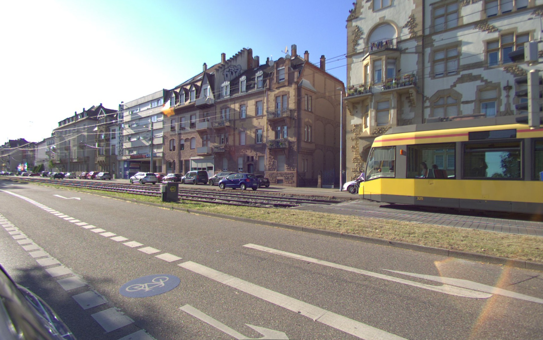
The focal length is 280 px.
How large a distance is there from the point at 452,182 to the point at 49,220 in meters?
13.3

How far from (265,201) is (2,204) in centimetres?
1276

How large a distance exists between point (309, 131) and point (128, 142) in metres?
43.9

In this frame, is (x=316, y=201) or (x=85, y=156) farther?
(x=85, y=156)

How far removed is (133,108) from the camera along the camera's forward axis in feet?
192

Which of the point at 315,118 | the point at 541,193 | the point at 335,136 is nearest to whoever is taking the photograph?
the point at 541,193

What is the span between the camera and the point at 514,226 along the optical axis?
24.4 ft

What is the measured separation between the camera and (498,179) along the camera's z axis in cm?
903

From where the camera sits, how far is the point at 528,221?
8.15 metres

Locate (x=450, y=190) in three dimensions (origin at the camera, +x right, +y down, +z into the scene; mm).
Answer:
(6399, 733, 9860)

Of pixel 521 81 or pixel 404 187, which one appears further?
pixel 404 187

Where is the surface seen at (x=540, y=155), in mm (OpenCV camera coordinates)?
(9914, -464, 10222)

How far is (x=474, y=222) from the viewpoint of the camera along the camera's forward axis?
324 inches

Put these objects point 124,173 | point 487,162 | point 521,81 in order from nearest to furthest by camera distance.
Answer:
point 521,81 < point 487,162 < point 124,173

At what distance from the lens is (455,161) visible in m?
9.91

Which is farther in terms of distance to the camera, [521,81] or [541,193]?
[541,193]

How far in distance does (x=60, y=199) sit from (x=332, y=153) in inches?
1191

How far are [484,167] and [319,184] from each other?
20.2 meters

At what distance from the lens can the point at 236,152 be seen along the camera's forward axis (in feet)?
124

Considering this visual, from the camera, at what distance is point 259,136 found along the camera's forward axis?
3775 cm

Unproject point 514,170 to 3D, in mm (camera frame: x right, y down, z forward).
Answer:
(7798, 47, 8897)

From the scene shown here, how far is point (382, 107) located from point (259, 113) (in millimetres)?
15733

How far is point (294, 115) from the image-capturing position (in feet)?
104
